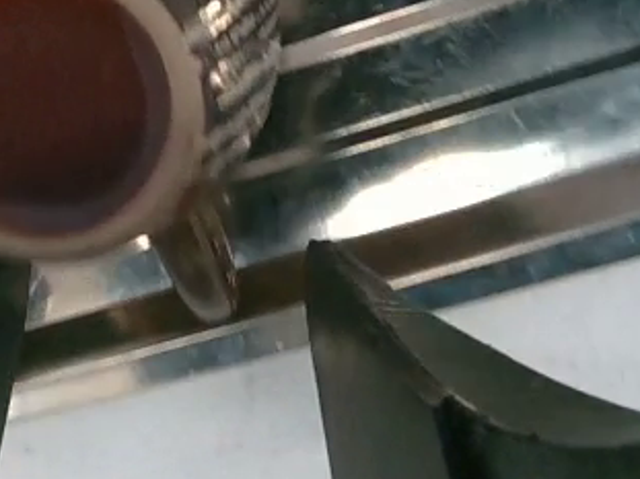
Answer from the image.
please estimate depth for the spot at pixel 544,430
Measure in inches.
2.8 in
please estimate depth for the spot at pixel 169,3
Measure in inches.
3.9 in
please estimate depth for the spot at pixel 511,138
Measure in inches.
7.6 in
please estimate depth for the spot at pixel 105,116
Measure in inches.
4.0 in
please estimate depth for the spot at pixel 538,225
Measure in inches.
7.9 in
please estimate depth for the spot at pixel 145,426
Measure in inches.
8.5 in
